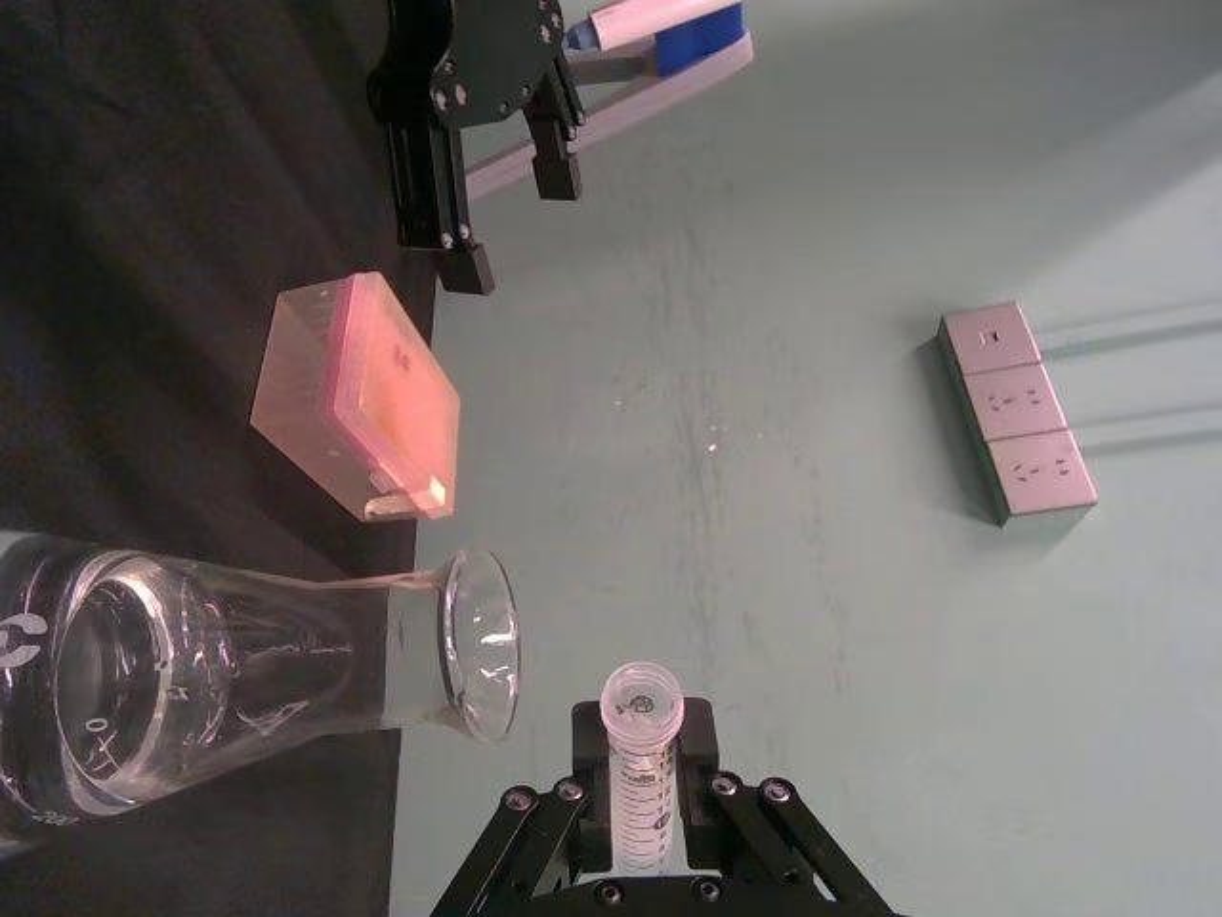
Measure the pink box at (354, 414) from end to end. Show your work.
Actual span ≈ 12.3 cm
Opposite edges: (349, 508), (363, 273)
Apparent span = √((363 - 349)² + (508 - 273)²) = 235 px
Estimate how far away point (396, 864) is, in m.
0.75
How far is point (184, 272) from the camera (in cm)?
31.1
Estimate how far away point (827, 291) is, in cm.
95.5
